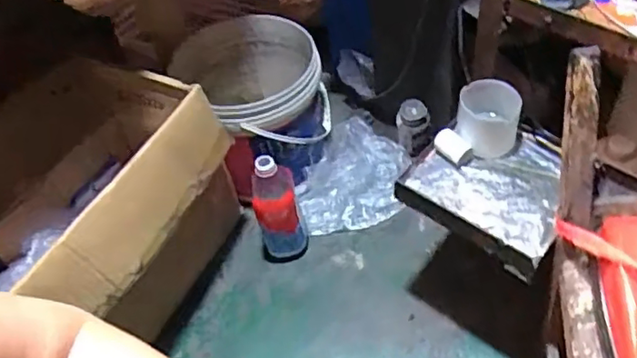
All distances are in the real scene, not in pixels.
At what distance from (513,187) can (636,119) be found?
0.24m

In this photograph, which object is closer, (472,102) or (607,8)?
(607,8)

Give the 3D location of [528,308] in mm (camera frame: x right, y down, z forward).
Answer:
(333, 206, 916)

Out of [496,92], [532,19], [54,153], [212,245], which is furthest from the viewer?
[212,245]

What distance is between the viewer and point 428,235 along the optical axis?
3.383ft

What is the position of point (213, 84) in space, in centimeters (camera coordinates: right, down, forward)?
(-20.0, -18.8, 118.9)

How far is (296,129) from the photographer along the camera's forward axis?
979 mm

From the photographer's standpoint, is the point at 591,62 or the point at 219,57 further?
the point at 219,57

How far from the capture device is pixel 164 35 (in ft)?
3.87

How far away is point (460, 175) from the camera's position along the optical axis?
2.628 feet

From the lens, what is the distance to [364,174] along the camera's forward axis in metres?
1.11

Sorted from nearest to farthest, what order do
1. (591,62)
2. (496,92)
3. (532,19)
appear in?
(591,62)
(532,19)
(496,92)

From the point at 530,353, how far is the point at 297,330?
36.9 centimetres

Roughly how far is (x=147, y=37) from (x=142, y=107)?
324mm

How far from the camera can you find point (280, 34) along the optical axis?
3.472 ft

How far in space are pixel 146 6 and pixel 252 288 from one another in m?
0.54

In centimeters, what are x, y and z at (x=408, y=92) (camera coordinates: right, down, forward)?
(16.4, -15.8, 105.4)

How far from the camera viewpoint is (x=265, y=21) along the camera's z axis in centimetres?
105.0

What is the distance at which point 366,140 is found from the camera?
1136mm

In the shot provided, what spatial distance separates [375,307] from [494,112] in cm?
38.5

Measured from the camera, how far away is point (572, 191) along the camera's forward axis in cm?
63.6

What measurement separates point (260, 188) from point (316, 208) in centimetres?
18.2

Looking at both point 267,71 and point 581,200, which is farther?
point 267,71
